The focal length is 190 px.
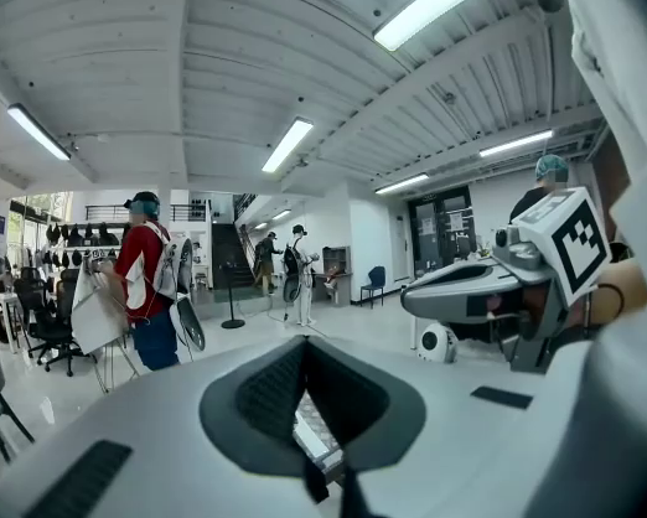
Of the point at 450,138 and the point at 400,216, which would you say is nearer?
the point at 450,138

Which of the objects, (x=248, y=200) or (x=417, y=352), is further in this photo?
(x=248, y=200)

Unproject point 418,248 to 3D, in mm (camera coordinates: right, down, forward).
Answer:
(2730, -274, 5135)

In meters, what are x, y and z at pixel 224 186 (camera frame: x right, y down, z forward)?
(-1.994, -1.476, 3.293)

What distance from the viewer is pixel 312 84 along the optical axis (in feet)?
4.63

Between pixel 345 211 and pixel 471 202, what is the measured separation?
318.7 centimetres

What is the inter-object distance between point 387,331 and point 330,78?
3.12m

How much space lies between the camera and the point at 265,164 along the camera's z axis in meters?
2.26

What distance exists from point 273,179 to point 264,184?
9.11 inches

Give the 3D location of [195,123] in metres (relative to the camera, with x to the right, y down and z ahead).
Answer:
(-1.542, -1.665, 1.615)

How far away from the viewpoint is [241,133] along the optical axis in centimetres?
201.9

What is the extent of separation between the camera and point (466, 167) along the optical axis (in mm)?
3111

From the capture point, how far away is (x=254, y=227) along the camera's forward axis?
15.819 ft

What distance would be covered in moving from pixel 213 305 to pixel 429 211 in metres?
5.74

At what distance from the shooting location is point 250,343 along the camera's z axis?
2282mm

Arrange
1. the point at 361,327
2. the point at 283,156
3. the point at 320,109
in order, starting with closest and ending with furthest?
the point at 320,109 < the point at 283,156 < the point at 361,327

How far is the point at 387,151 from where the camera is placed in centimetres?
284.6

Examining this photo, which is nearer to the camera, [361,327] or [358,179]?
[361,327]

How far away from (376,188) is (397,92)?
2384 millimetres

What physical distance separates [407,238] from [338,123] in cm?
390.9

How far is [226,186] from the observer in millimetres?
3308

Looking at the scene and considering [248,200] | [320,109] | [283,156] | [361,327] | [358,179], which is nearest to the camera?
[320,109]

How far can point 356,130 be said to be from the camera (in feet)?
6.53
